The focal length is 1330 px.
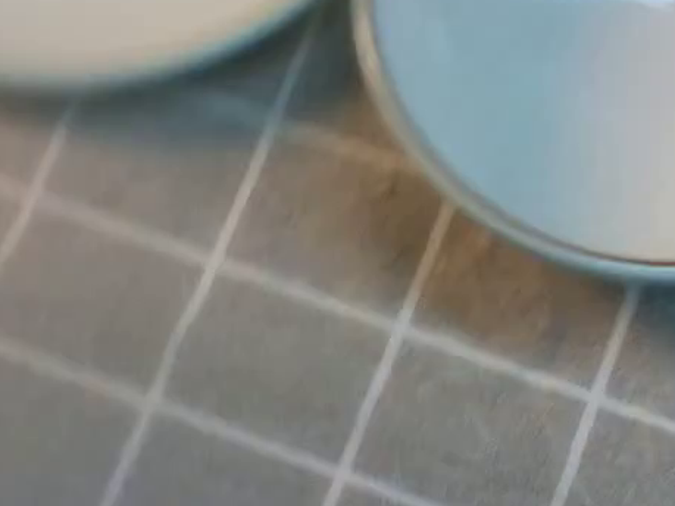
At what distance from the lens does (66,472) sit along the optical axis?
0.304 meters

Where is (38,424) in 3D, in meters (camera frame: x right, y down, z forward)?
(-0.068, 0.039, 0.308)

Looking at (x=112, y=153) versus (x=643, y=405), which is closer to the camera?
(x=643, y=405)

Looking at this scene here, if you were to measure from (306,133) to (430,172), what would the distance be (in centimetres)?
4.5

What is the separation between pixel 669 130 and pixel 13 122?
6.15 inches

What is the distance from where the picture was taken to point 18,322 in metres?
0.316

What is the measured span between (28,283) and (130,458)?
4.9 centimetres

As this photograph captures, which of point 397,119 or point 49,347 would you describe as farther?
point 49,347

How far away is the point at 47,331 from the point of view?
31.5 cm

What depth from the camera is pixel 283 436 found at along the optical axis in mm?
302

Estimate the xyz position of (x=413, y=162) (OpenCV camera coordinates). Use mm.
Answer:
(18, -21, 318)

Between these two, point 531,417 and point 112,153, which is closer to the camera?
point 531,417

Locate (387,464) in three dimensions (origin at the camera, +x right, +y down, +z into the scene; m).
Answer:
(0.011, 0.048, 0.298)

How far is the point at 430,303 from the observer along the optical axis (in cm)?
30.8

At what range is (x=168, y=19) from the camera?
0.321 metres

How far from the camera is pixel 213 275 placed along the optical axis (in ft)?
1.033

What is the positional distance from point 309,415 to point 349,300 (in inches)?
1.12

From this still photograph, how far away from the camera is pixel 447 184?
0.288 metres

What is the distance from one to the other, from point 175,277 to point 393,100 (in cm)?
6.9

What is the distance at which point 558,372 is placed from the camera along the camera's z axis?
11.82 inches
